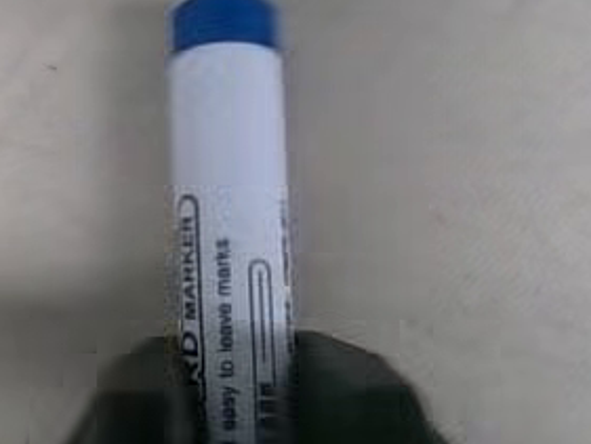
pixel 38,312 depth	10.7cm
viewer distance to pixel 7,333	10.6cm
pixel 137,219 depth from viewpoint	11.1cm
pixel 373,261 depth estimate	11.4cm
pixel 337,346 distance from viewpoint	9.1cm
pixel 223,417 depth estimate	8.8cm
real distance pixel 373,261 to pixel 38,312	4.5cm
